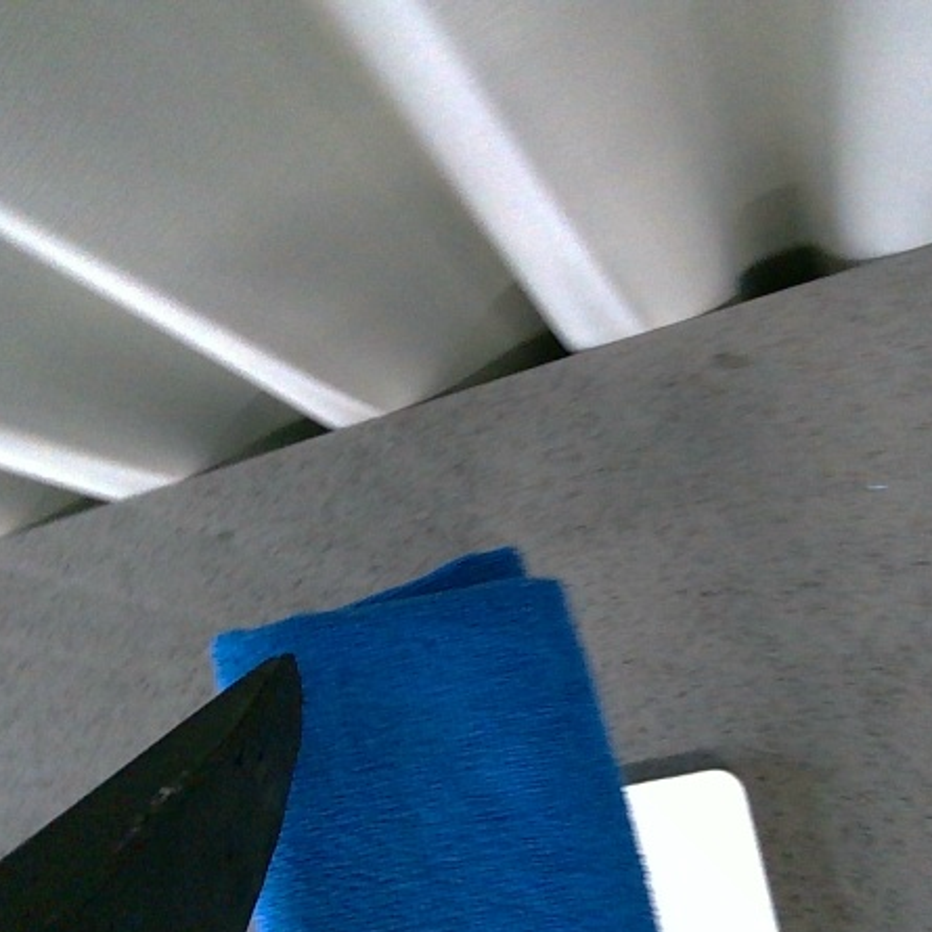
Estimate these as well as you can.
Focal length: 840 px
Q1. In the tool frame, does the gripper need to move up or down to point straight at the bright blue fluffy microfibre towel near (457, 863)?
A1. down

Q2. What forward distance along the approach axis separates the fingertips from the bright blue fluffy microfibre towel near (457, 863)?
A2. 5.5 centimetres

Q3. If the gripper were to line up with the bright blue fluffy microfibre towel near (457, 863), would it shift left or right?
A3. left

